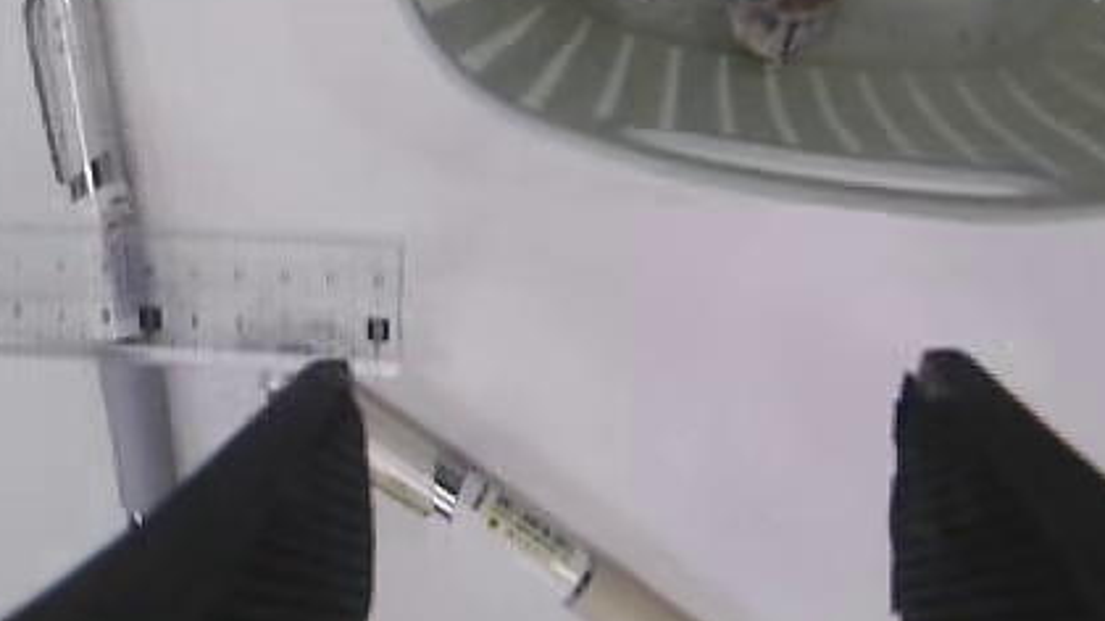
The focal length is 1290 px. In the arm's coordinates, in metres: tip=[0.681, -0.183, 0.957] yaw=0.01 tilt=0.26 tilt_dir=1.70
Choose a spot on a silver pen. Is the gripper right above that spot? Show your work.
Silver pen: pixel (419, 472)
Where the gripper would land: (636, 117)
Error right in the image: about -0.047 m
Error up in the image: about -0.077 m
Image right, in the arm's axes = (cos(yaw), sin(yaw)) = (cos(0.01), sin(0.01)) = (1.000, 0.010)
Image up, in the arm's axes = (-sin(yaw), cos(yaw)) = (-0.010, 1.000)
Move = error right * image right + error up * image up = -0.047 * (1.000, 0.010) + (-0.077) * (-0.010, 1.000) = (-0.046, -0.077) m
Target = tip + move = (0.681, -0.183) + (-0.046, -0.077) = (0.635, -0.260) m
Distance to move = sqrt((-0.046)^2 + (-0.077)^2) = 0.090 m
Lined up (within 0.02 m)? 0.090 >= 0.02, so no
